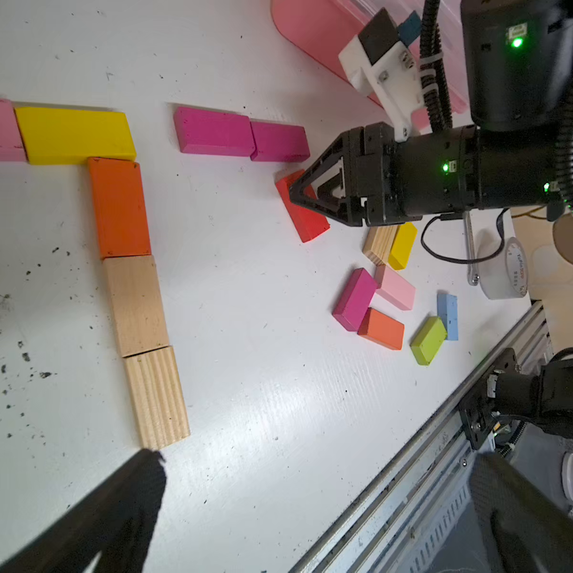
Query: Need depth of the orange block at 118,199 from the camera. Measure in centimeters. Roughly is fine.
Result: 21cm
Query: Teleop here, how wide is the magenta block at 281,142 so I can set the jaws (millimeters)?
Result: 32mm
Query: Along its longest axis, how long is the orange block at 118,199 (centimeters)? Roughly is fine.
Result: 6cm
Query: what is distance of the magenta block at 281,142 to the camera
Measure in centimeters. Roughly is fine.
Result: 29cm
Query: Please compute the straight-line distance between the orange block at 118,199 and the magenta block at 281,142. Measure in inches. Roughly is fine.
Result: 6in
